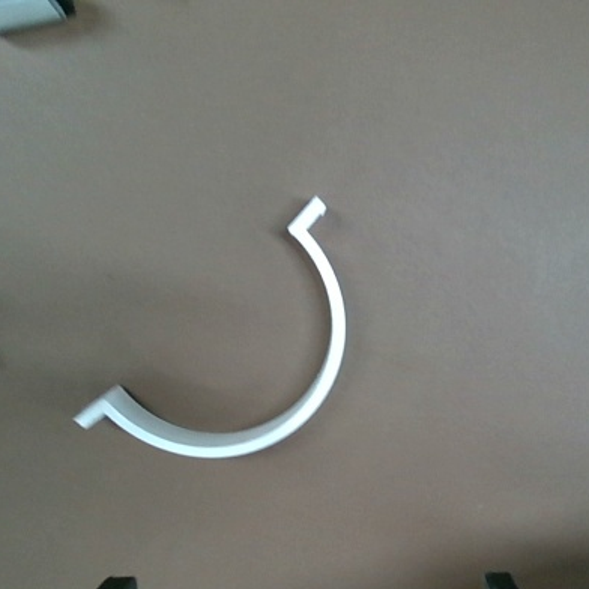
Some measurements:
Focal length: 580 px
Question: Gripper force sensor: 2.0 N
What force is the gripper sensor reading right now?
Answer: 2.0 N

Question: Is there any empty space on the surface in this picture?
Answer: Yes, plenty.

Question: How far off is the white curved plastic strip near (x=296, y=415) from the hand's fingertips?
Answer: 19.5 centimeters

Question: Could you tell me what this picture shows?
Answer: A white C-shaped piece with bent ends lies on a plain brown surface, with a pale object partly visible in the top left corner and two dark tips at the bottom edge.

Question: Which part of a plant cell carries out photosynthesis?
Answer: The chloroplast

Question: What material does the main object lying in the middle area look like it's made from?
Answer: It seems to be made of plastic.

